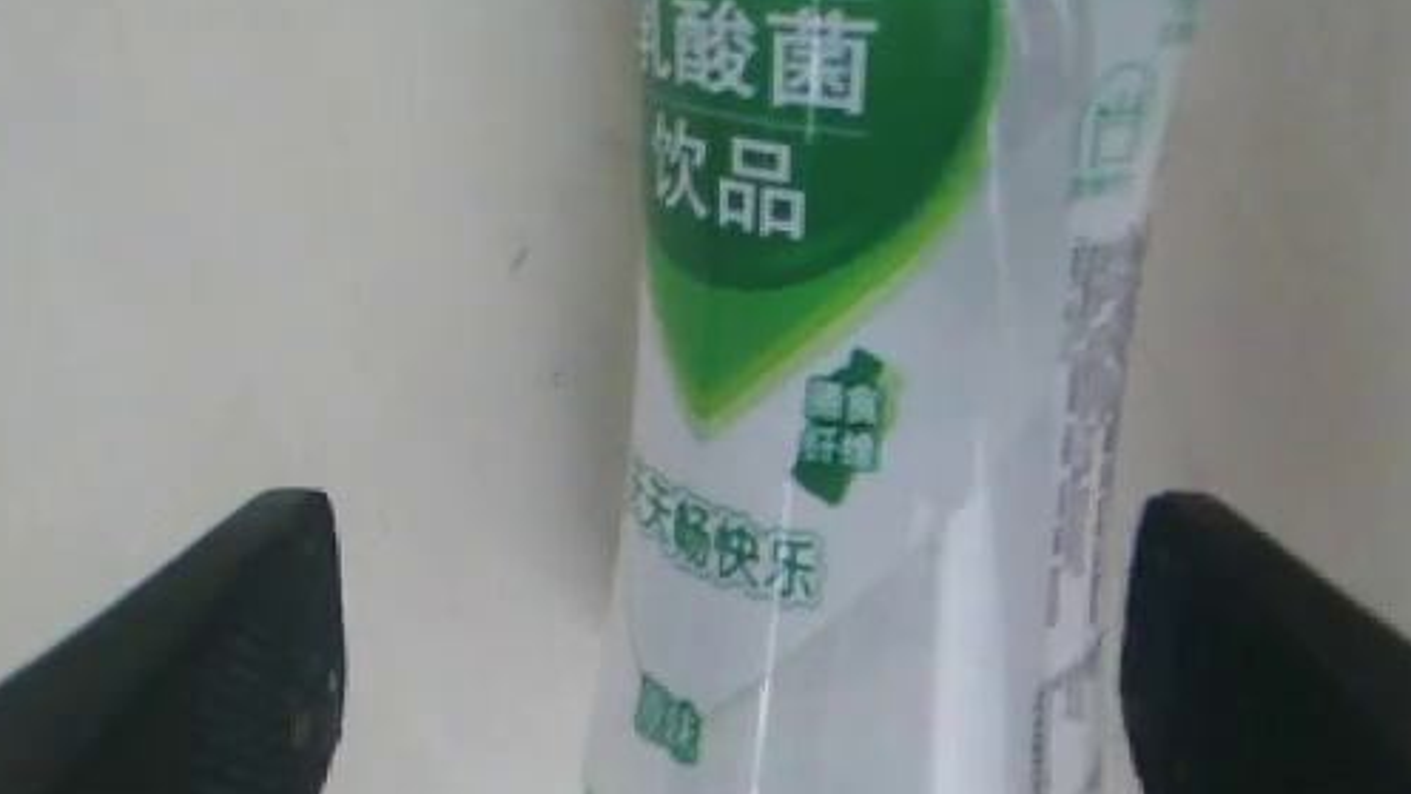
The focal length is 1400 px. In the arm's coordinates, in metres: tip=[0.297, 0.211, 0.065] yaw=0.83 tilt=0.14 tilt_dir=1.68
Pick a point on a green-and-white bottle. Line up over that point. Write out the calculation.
Green-and-white bottle: at (880, 263)
Spot straight below the gripper: (700, 451)
Offset right in the image ~ 0.017 m
Offset up in the image ~ 0.022 m
Image right, in the arm's axes = (cos(yaw), sin(yaw)) = (cos(0.83), sin(0.83)) = (0.675, 0.738)
Image up, in the arm's axes = (-sin(yaw), cos(yaw)) = (-0.738, 0.675)
Move = offset right * image right + offset up * image up = 0.017 * (0.675, 0.738) + 0.022 * (-0.738, 0.675) = (-0.005, 0.027) m
New position = tip + move = (0.297, 0.211) + (-0.005, 0.027) = (0.292, 0.238) m
Length of the move = sqrt((-0.005)**2 + 0.027**2) = 0.027 m
Lined up before moving (within 0.02 m)? 0.027 >= 0.02, so no
